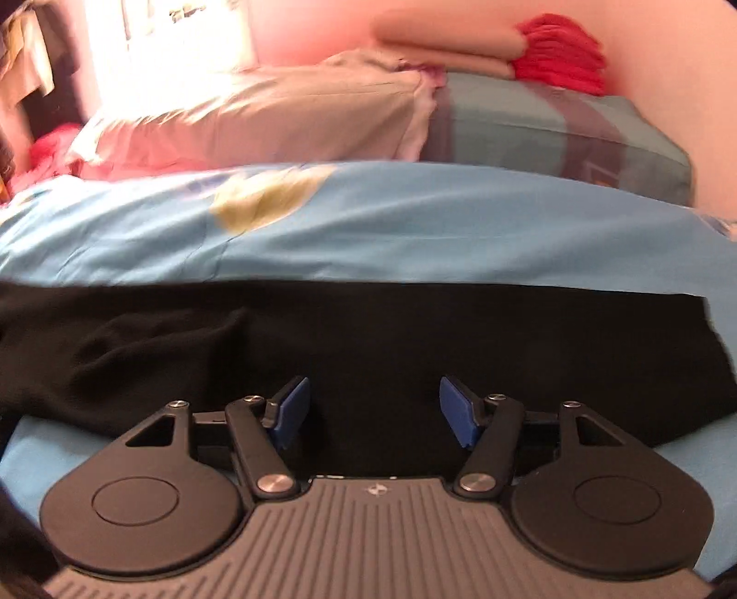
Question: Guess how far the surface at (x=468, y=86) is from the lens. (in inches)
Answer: 27.2 in

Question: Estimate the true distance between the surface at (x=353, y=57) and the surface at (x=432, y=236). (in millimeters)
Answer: 903 mm

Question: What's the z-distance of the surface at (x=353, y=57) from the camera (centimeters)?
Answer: 83.6 cm

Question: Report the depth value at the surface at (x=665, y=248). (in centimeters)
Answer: 21.6 cm

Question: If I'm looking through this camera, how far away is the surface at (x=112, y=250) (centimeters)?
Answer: 25.9 cm

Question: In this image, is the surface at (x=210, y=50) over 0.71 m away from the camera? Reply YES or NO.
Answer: YES

